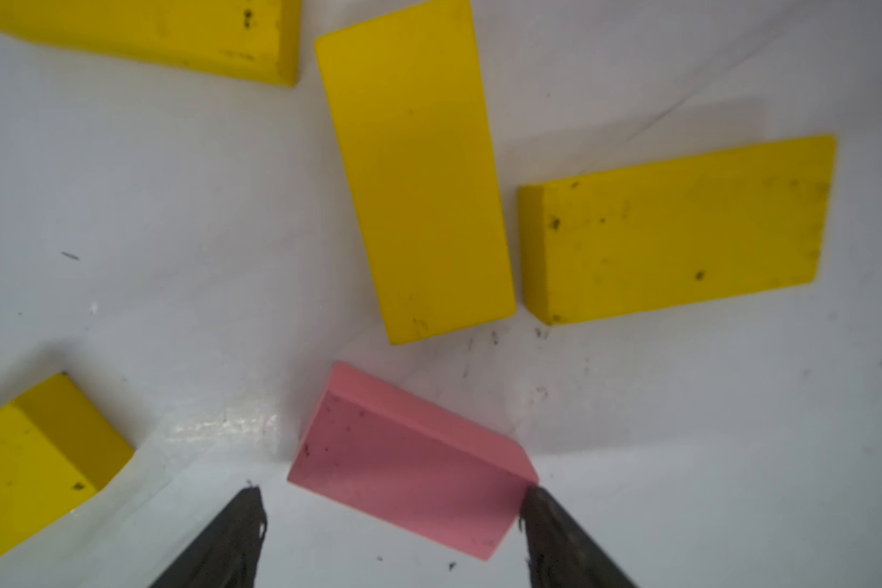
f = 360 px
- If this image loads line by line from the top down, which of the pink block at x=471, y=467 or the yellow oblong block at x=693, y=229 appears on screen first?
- The yellow oblong block.
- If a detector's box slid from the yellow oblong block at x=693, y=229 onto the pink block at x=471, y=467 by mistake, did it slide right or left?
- Left.
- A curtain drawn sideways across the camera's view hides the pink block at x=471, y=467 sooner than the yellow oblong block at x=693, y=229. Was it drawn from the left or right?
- Left.
